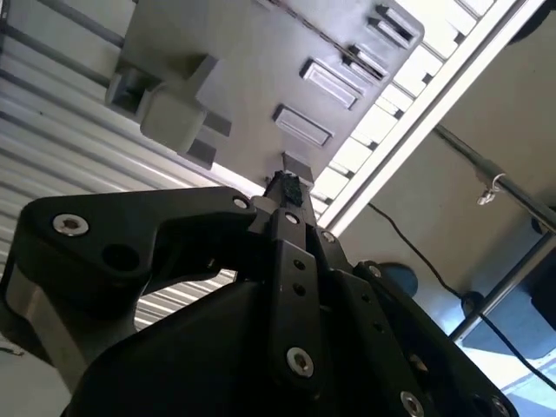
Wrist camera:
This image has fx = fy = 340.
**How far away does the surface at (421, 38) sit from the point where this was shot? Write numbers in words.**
Two hundred ninety-four millimetres

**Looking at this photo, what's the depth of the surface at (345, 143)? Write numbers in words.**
Three hundred fifty-four millimetres

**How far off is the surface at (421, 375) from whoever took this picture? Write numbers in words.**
Eighty-eight millimetres

